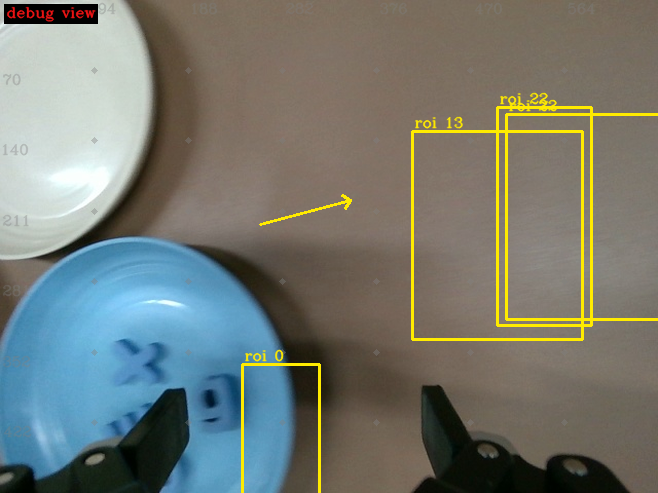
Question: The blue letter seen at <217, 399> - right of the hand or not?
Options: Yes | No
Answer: No

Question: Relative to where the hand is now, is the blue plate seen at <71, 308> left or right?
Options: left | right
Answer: left

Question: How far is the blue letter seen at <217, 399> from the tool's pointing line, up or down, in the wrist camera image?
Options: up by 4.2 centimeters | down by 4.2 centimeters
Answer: down by 4.2 centimeters

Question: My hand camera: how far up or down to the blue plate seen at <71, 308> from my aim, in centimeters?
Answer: Up by 0.9 centimeters.

